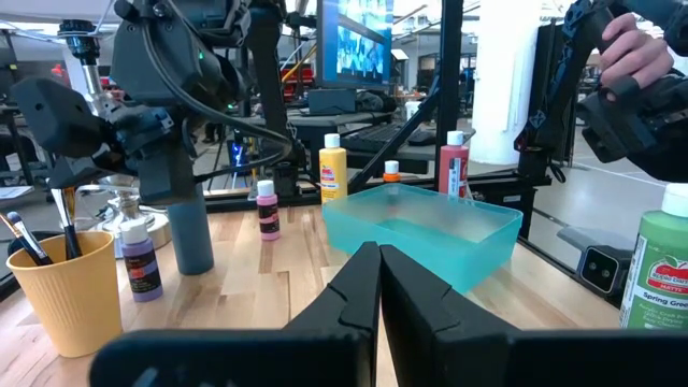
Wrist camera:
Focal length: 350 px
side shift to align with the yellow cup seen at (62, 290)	left: 0.28 m
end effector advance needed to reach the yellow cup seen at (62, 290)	0.17 m
